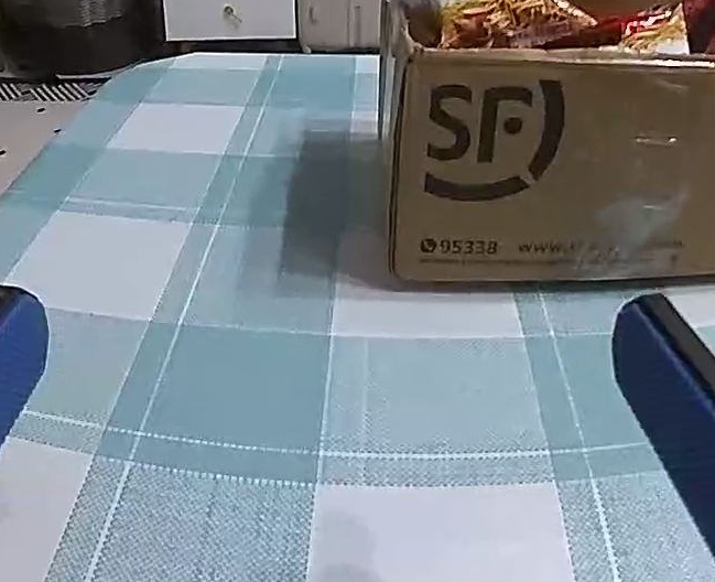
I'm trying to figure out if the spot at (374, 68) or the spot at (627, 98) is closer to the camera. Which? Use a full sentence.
Weighing the spot at (374, 68) against the spot at (627, 98) for camera distance, the nearer is the spot at (627, 98).
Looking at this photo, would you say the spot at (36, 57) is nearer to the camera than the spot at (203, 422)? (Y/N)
N.
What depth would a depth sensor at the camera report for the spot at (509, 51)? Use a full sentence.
From where the picture was taken, the spot at (509, 51) is about 222 mm away.
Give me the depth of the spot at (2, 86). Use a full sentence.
In this image, the depth of the spot at (2, 86) is roughly 1543 mm.
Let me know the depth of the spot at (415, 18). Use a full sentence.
The distance from the camera to the spot at (415, 18) is 252 mm.
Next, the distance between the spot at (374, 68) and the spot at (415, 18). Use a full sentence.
In the real scene, the spot at (374, 68) and the spot at (415, 18) are separated by 238 mm, point to point.
